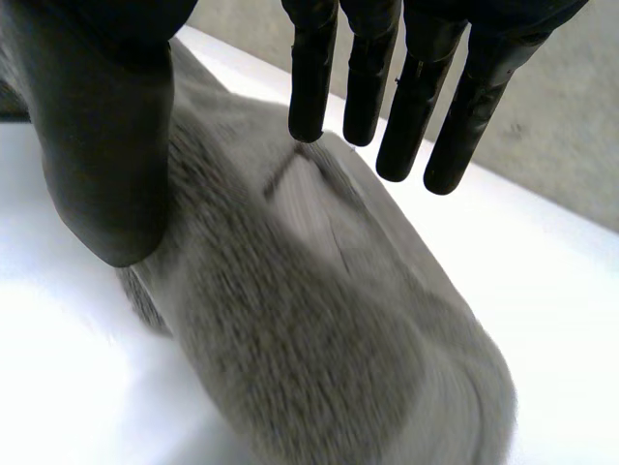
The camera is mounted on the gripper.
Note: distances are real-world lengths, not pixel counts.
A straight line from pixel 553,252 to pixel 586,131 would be 235 millimeters long.
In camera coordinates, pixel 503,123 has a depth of 595 millimeters.
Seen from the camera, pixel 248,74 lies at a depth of 675 millimeters.
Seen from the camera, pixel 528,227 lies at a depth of 471 millimeters.
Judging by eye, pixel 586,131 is 541 millimeters from the camera.
